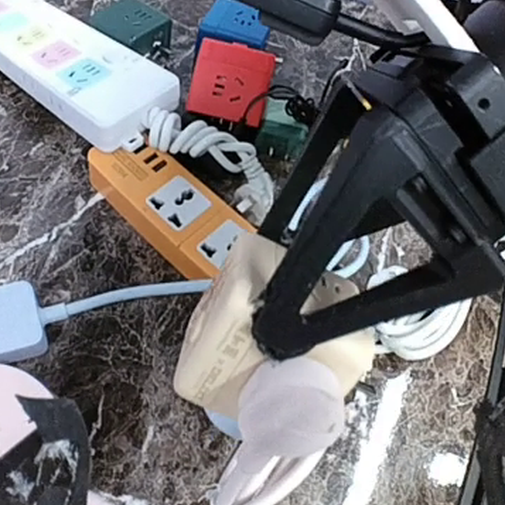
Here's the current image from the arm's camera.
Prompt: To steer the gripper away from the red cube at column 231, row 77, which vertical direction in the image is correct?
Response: Down

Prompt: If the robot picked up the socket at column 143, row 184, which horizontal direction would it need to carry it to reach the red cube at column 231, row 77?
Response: Right

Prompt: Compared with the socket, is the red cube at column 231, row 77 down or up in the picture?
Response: Up

